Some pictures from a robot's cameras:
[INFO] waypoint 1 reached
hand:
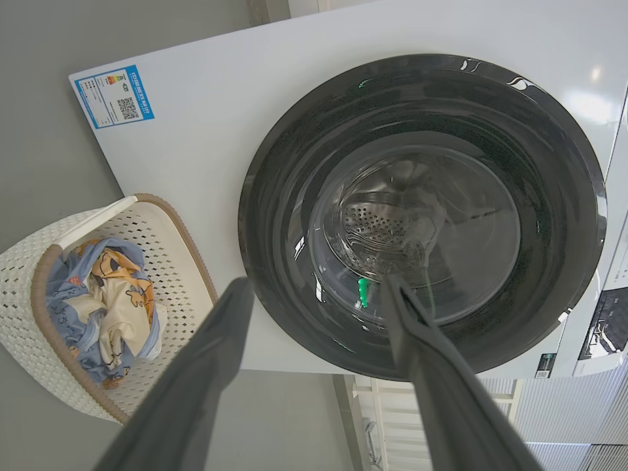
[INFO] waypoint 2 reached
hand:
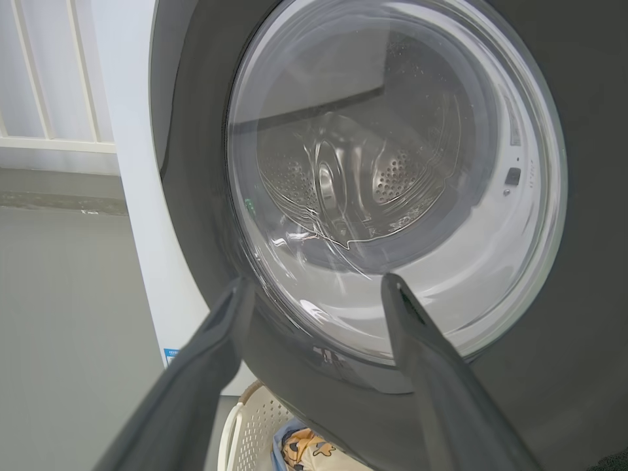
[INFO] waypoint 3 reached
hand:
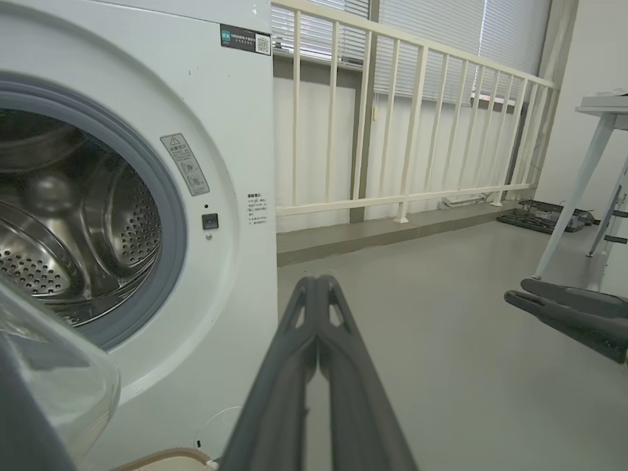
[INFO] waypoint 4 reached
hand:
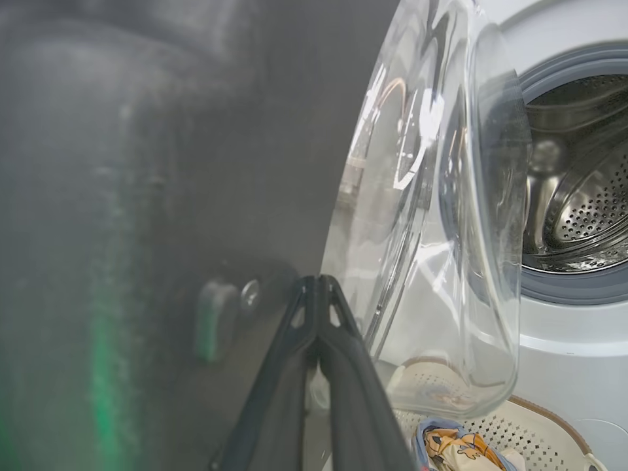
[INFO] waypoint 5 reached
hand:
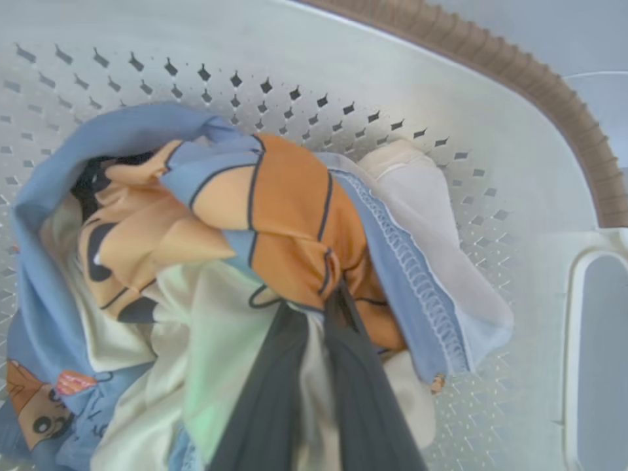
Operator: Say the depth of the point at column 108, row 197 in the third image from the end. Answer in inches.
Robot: 24.7 inches
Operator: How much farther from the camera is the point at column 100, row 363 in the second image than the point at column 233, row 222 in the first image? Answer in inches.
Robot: 5.5 inches
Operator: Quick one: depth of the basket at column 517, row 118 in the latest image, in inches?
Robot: 4.5 inches
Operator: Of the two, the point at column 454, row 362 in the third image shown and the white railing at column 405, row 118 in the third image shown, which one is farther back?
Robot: the white railing at column 405, row 118 in the third image shown
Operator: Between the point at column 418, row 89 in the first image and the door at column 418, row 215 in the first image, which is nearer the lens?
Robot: the point at column 418, row 89 in the first image
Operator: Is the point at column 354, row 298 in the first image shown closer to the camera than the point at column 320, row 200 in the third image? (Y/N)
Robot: Y
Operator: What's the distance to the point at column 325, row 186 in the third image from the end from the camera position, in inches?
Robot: 60.5 inches
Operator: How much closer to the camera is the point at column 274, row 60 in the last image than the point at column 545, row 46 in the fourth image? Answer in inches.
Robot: 8.9 inches
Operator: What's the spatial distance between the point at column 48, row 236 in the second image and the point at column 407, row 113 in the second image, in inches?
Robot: 44.1 inches
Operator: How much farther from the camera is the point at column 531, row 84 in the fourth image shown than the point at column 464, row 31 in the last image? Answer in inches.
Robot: 10.1 inches
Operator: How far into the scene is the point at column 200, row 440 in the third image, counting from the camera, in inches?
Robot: 20.9 inches
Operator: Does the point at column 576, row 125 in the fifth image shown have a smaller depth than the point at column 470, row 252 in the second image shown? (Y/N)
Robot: Y
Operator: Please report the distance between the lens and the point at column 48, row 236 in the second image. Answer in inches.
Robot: 39.1 inches
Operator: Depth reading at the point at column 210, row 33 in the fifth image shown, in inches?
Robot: 3.7 inches
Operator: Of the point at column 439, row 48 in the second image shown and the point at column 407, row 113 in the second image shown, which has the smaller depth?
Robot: the point at column 439, row 48 in the second image shown
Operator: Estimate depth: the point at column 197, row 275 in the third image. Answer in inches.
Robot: 18.0 inches
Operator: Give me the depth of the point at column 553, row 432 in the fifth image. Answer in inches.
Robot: 5.1 inches
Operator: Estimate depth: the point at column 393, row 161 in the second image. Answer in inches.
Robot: 16.0 inches
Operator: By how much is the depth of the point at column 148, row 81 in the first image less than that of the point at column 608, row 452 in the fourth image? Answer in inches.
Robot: 3.0 inches
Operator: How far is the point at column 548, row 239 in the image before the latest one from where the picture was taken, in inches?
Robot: 26.6 inches
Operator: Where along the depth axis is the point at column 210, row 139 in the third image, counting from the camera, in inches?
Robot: 15.7 inches
